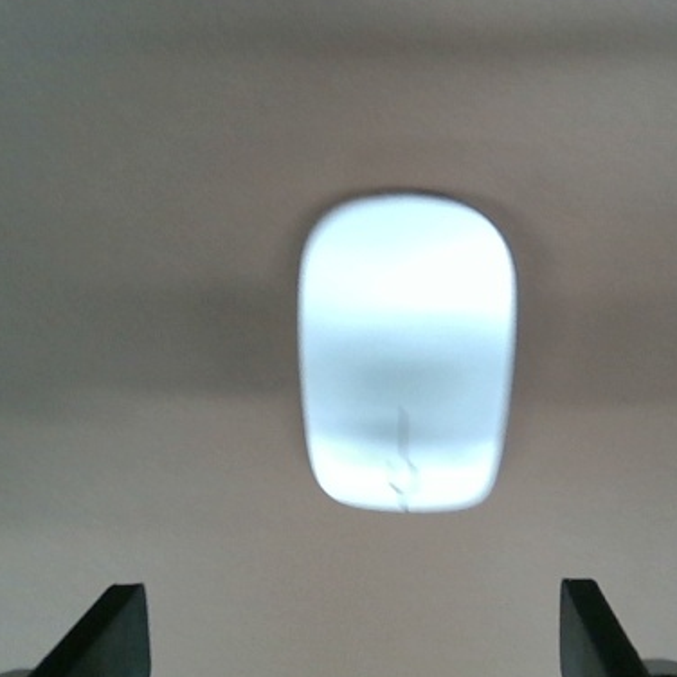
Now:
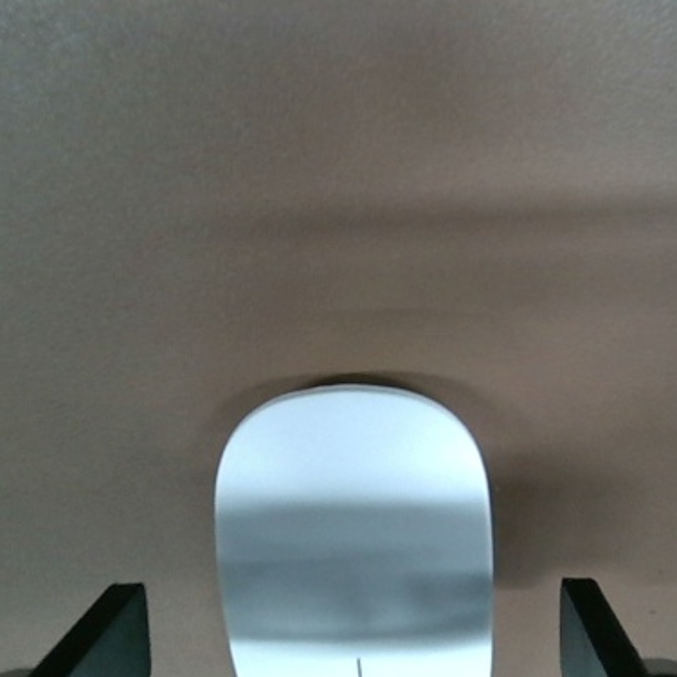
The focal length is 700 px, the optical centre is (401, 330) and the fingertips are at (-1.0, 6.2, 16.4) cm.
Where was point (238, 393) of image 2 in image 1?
[314, 203]
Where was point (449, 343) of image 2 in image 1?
[490, 164]
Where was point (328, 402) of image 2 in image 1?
[391, 209]
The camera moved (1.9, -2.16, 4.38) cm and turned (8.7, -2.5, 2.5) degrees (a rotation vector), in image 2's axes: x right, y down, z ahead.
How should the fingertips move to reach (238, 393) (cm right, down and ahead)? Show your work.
Same point in image 1: (314, 203)
Lens distortion: small
With the camera's turn undone = (314, 203) rotated by (-8.7, 2.5, -2.5) degrees = (343, 314)
Disparity in x = 343 - 238 = 105 px
Pixels from centre = 343 - 401 = -58 px
Depth = (focal length · move right - pixels from centre · move ahead) / disparity = (700 · 1.9 - (-58) · 4.38) / 105 = (1330 - (-254.04)) / 105 = 1584.04 / 105 = 15.1 cm
Right of the camera = (x - centre x) · depth / focal length = (238 - 401) · 15.1 / 700 = -3.5 cm
Down from the camera = (y - centre y) · depth / focal length = (393 - 330) · 15.1 / 700 = 1.4 cm
From the fingertips = (right, down, depth) - fingertips = (-3.5, 1.4, 15.1) - (-1.0, 6.2, 16.4) = (-2.5, -4.8, -1.3) cm
Between the fingers? no
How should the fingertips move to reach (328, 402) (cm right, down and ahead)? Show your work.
Same point in image 1: (391, 209)
Lens distortion: small
With the camera's turn undone = (391, 209) rotated by (-8.7, 2.5, -2.5) degrees = (419, 316)
Disparity in x = 419 - 328 = 91 px
Pixels from centre = 419 - 401 = 18 px
Depth = (focal length · move right - pixels from centre · move ahead) / disparity = (700 · 1.9 - 18 · 4.38) / 91 = (1330 - 78.84) / 91 = 1251.16 / 91 = 13.7 cm
Right of the camera = (x - centre x) · depth / focal length = (328 - 401) · 13.7 / 700 = -1.4 cm
Down from the camera = (y - centre y) · depth / focal length = (402 - 330) · 13.7 / 700 = 1.4 cm
From the fingertips = (right, down, depth) - fingertips = (-1.4, 1.4, 13.7) - (-1.0, 6.2, 16.4) = (-0.4, -4.8, -2.7) cm
Between the fingers? no
